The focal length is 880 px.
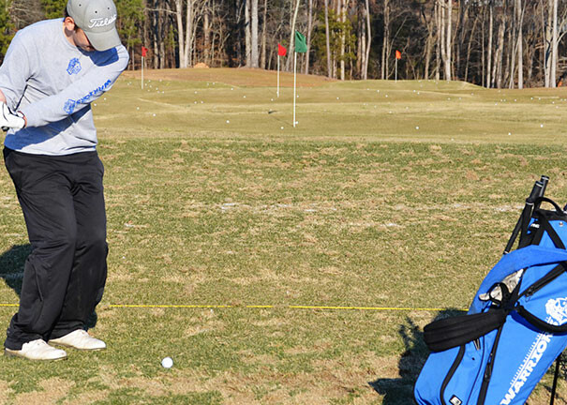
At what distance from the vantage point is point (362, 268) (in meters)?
8.76

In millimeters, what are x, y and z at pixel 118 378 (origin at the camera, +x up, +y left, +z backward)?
(-1083, 1017, -5437)

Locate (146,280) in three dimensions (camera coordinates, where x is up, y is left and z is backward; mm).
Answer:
(-720, 1261, -8102)

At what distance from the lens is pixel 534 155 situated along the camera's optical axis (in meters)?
16.7

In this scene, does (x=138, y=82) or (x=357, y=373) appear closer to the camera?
(x=357, y=373)

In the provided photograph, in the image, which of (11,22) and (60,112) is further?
(11,22)

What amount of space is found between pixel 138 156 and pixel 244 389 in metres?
11.3

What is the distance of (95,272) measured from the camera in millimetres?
5977

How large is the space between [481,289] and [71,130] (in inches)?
111

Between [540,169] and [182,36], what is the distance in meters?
60.5

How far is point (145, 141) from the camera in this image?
17.9 meters

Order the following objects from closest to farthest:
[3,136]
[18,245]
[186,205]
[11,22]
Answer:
[18,245] → [186,205] → [3,136] → [11,22]

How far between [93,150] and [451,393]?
294cm

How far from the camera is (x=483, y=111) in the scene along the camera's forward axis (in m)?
27.9

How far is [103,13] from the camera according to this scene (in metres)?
5.38

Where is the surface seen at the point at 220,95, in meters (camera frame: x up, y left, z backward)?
(4.65, 2.72, -37.86)

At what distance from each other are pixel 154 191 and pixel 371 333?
7.17 meters

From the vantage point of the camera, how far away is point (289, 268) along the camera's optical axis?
8.70m

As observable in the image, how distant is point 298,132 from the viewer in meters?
21.6

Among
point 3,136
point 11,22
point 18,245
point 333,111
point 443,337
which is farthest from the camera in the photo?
point 11,22

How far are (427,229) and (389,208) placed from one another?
142 centimetres

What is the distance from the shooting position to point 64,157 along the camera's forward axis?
5734 mm

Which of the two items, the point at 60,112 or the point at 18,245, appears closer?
the point at 60,112
